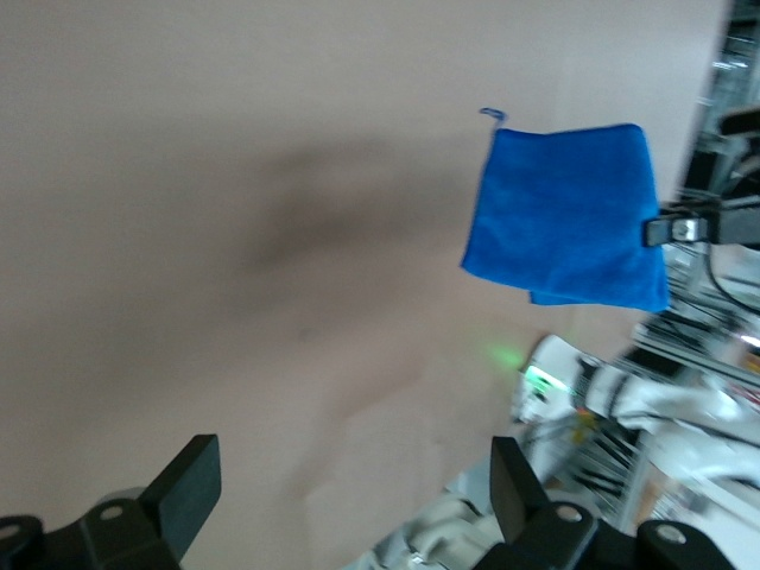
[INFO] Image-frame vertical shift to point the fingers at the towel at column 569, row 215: Up.
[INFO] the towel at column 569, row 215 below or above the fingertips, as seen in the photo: Above.
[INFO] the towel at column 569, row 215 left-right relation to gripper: Right.
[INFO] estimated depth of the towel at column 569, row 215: 14 inches.
